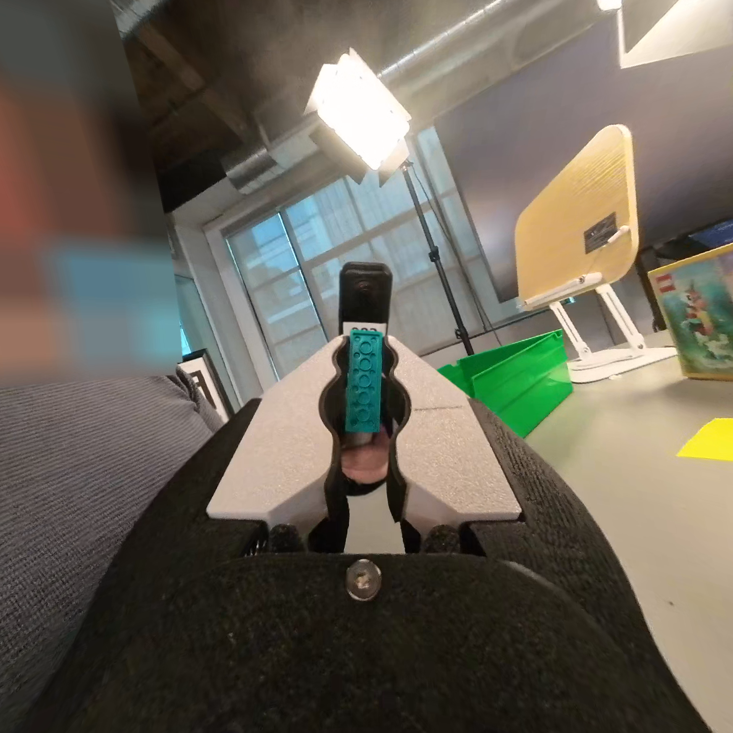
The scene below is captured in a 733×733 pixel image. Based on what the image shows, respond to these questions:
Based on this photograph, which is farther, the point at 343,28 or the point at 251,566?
the point at 343,28

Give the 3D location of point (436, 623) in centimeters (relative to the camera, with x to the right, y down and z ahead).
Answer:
(1.0, 3.8, 4.5)

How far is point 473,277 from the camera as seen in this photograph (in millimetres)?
2917

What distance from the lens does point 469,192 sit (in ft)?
4.938

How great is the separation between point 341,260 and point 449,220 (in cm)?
112.7

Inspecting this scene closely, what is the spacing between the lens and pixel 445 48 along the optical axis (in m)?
2.206

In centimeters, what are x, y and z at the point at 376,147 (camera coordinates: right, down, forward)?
(3.7, -76.5, 107.4)

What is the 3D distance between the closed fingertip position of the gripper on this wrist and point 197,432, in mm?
246

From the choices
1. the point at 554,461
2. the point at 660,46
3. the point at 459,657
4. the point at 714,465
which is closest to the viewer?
the point at 459,657

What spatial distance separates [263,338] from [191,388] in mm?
3313

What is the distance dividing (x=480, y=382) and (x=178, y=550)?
32.4cm

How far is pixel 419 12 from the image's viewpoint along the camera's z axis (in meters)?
2.265

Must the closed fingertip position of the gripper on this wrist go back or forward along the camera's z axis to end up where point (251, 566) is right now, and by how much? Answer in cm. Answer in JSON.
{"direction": "back", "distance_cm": 10.1}

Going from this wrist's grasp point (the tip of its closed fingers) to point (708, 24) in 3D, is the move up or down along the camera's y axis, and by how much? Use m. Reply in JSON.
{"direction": "up", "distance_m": 0.492}

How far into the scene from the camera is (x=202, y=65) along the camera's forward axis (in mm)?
2059

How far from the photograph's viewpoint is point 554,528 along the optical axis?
0.200 ft

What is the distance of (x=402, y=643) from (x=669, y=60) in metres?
2.132

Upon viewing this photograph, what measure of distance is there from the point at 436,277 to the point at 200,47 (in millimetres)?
2361

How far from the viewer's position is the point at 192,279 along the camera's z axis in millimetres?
3218

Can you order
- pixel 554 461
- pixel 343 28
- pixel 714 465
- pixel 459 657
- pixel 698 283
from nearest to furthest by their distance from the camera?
pixel 459 657 → pixel 714 465 → pixel 554 461 → pixel 698 283 → pixel 343 28

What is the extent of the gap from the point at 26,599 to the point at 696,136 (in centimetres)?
212.7

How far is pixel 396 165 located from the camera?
1046mm

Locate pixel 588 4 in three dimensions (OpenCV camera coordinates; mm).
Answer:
(1610, -2624, 2226)

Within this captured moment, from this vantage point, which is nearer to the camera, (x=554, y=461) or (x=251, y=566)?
(x=251, y=566)

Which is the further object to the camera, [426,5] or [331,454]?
[426,5]

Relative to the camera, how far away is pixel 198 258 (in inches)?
127.64

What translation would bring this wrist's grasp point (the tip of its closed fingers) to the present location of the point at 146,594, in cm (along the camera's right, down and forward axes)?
(-3.7, 5.2, -10.1)
